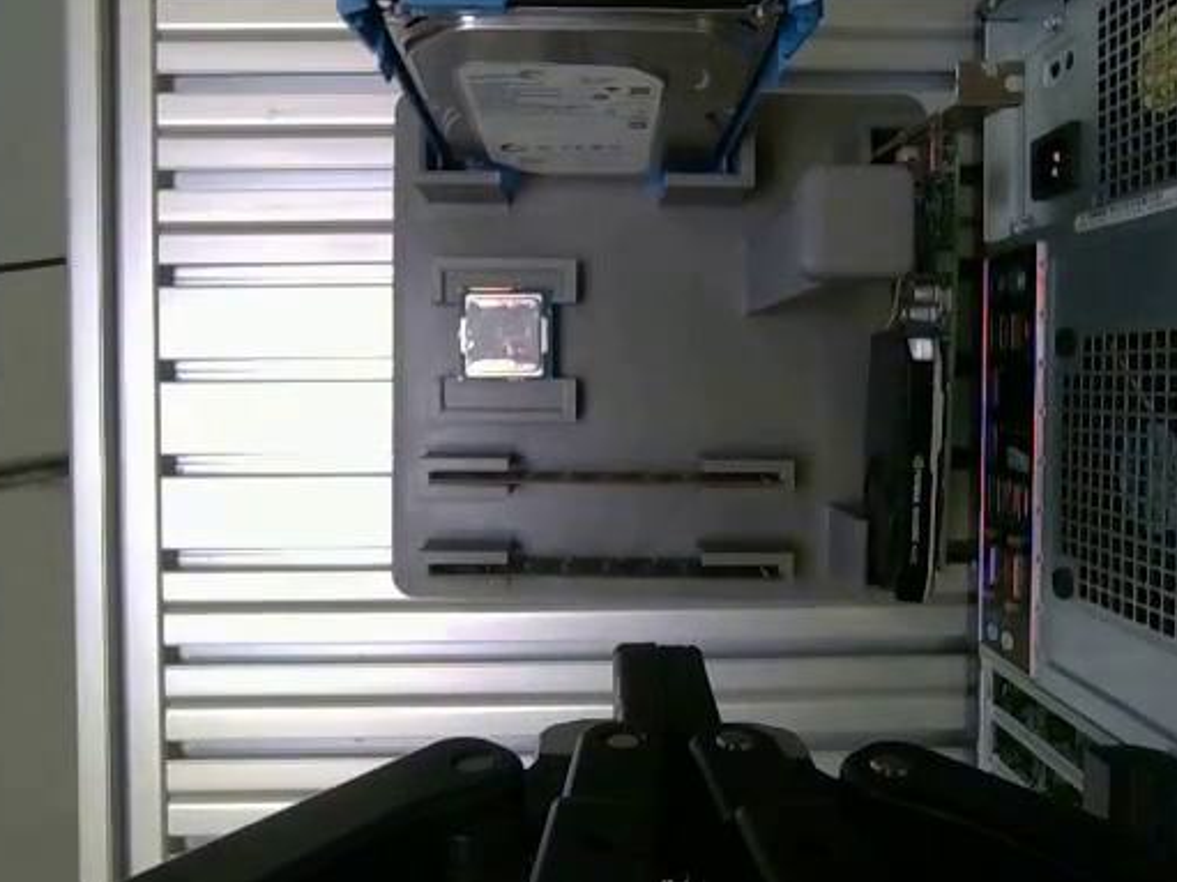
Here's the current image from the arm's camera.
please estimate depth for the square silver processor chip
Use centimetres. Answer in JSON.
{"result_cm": 35.5}
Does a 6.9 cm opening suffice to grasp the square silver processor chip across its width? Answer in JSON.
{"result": true}
